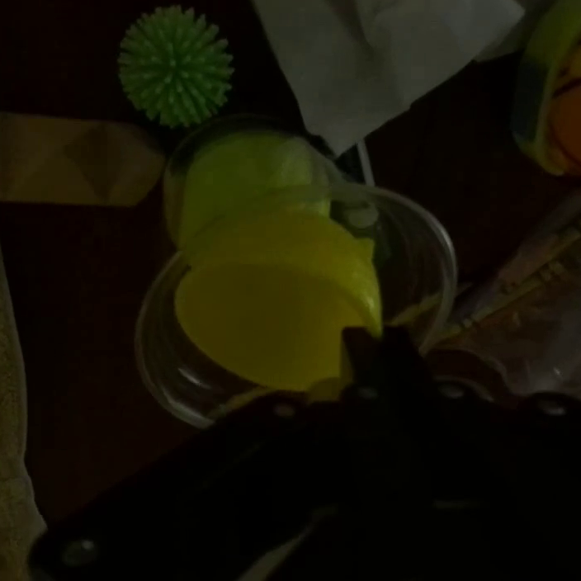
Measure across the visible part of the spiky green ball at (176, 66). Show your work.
Real span ≈ 4.0 cm
Edges: (126, 97), (224, 38)
Span in the image = sqrt((224 - 126)^2 + (97 - 38)^2) = 114 px
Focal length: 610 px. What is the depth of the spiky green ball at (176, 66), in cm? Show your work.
Depth = focal length * real span / span in the image = 610 * 4.0 / 114 = 21.4 cm
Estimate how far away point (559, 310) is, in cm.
34.9
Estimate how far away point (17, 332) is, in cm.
27.1
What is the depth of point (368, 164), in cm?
26.5
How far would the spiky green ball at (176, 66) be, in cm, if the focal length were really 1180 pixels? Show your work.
Depth = focal length * real span / span in the image = 1180 * 4.0 / 114 = 41.4 cm
